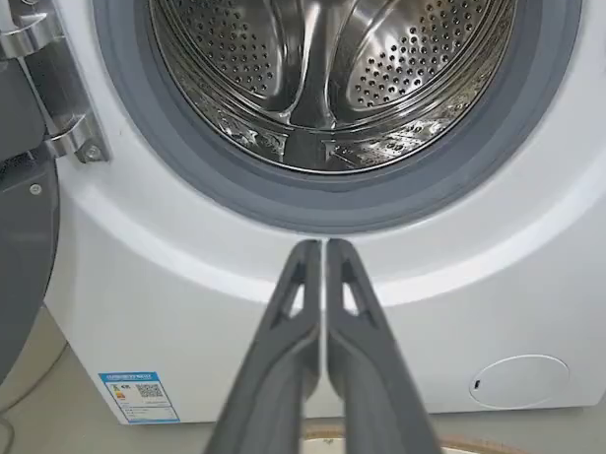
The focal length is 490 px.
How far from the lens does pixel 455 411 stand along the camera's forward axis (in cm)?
59.2

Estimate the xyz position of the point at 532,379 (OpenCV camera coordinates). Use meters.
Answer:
(0.267, 0.179, 0.544)

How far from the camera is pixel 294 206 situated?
438 mm

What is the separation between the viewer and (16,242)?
36.0 cm

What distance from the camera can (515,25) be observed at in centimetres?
35.5

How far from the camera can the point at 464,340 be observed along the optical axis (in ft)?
1.65

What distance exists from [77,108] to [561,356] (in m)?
0.53

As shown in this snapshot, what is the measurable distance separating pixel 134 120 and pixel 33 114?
2.81 inches

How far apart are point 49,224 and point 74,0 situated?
16.1cm

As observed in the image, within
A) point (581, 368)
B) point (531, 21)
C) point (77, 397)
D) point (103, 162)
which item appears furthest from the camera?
point (77, 397)

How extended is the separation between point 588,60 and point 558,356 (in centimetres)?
33.0

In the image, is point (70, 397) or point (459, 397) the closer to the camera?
point (459, 397)

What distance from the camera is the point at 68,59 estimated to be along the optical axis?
0.36m

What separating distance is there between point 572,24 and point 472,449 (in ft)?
1.21

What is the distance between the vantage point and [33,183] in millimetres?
353

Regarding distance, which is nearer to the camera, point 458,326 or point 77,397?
point 458,326

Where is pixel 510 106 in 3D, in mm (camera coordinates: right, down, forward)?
(163, -94, 367)

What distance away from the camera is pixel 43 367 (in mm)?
771

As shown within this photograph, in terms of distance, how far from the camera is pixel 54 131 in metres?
0.38

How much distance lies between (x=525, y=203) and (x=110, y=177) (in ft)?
1.19

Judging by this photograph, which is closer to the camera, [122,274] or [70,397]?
[122,274]

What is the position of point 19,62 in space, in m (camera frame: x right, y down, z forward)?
(-0.203, -0.118, 0.353)

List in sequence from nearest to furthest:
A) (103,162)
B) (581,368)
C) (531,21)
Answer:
(531,21) < (103,162) < (581,368)
